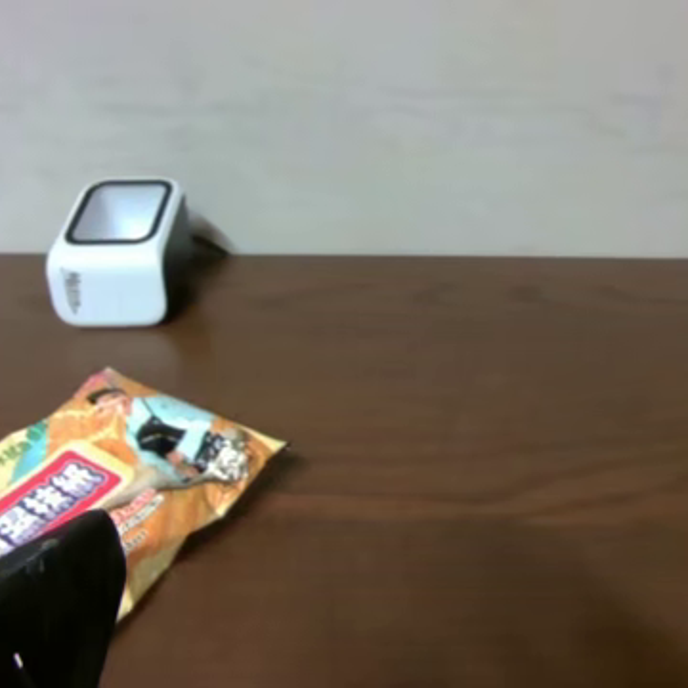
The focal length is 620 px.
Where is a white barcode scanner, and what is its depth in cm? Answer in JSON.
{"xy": [123, 245], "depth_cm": 45.9}
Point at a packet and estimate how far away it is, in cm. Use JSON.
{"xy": [132, 455], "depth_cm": 30.1}
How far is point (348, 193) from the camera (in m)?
0.566
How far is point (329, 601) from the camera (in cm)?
27.2
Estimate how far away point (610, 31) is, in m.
0.492
